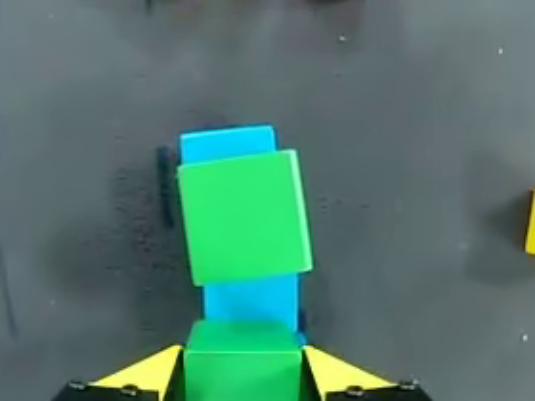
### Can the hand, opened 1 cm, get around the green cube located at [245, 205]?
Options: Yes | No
No

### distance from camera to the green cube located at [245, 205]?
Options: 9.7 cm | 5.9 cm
9.7 cm

